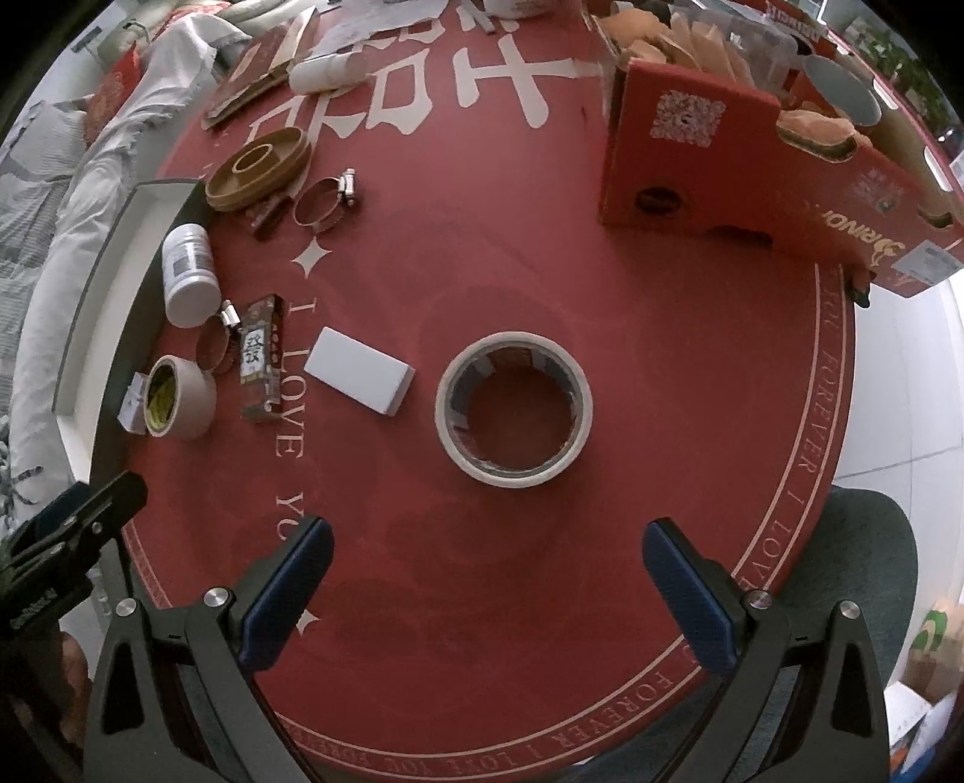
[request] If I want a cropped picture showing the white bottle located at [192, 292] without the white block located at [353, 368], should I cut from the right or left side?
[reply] Right
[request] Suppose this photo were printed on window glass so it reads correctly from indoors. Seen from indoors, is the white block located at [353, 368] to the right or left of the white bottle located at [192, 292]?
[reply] Right
